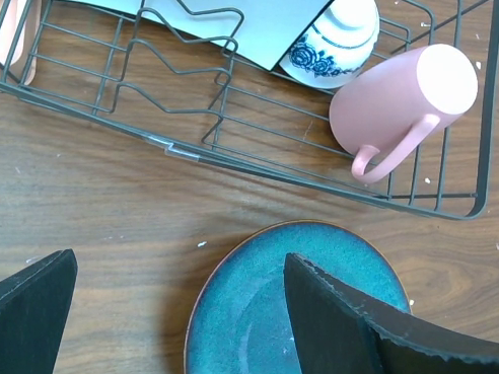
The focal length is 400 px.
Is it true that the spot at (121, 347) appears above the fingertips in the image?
No.

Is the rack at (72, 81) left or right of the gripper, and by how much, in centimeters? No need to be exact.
Around 11 centimeters left.

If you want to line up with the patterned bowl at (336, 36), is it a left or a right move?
Right.

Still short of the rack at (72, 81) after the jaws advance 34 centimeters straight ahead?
no

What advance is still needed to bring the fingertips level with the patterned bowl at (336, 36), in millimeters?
Something like 258 millimeters.

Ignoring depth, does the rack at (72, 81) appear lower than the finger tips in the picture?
No.

